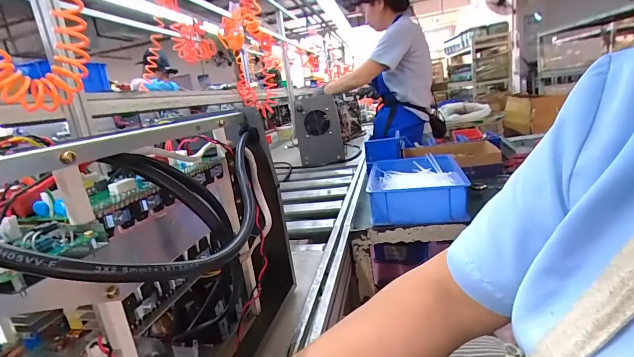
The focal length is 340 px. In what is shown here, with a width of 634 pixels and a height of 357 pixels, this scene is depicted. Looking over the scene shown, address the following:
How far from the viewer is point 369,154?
1.048m

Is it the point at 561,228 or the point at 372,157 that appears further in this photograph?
the point at 372,157

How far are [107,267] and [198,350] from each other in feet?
0.897

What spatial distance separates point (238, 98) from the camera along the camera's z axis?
193.2 centimetres

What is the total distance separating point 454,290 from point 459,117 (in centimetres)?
233.8

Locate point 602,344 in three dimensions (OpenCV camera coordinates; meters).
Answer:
(0.163, 0.095, 0.195)

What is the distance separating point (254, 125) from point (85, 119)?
2.185 feet

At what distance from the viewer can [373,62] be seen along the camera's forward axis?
59.99 inches

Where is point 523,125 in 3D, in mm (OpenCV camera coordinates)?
(1515, -389, 2501)

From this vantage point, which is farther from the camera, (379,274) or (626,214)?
(379,274)

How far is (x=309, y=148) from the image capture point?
61.63 inches

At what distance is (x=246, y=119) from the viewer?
508 mm

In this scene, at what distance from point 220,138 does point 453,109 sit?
7.587 feet

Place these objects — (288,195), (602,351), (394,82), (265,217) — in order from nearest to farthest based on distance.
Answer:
1. (602,351)
2. (265,217)
3. (288,195)
4. (394,82)

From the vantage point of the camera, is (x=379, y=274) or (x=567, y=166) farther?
(x=379, y=274)

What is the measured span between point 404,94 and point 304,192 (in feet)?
2.476

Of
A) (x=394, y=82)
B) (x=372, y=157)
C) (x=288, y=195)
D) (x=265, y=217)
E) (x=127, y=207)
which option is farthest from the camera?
(x=394, y=82)

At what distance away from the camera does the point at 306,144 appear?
5.156ft

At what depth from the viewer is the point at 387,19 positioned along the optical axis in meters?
1.809

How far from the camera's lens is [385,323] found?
0.305 metres

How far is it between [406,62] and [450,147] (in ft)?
2.138

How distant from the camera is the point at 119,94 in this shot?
3.486ft

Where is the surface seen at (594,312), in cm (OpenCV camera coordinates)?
(16.4, 7.9, 20.1)
